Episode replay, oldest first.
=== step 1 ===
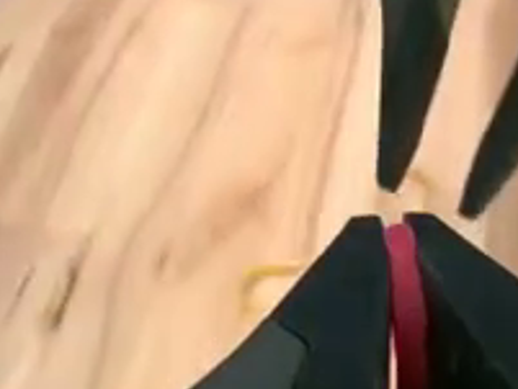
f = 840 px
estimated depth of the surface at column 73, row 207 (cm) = 40.3
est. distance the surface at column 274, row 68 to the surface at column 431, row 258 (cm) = 37.6
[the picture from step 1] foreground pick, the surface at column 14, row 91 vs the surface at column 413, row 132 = surface at column 413, row 132
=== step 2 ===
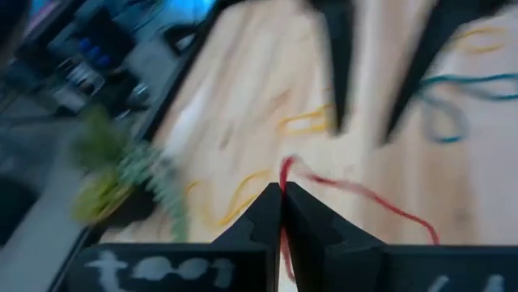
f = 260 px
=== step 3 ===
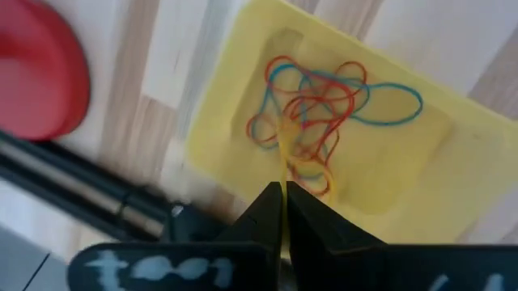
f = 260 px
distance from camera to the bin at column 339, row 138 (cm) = 22.8
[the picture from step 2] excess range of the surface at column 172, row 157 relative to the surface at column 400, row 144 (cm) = 13.2
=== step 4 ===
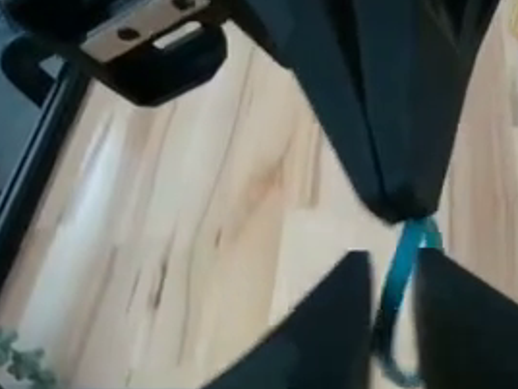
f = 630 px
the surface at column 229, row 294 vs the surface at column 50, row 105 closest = surface at column 229, row 294
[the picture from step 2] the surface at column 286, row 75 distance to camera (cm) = 37.0
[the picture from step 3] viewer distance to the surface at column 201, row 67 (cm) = 24.0
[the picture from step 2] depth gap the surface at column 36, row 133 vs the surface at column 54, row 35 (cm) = 109.9
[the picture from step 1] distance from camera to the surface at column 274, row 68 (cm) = 45.8
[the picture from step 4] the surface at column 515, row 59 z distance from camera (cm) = 33.3
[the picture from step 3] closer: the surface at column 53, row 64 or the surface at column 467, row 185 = surface at column 467, row 185
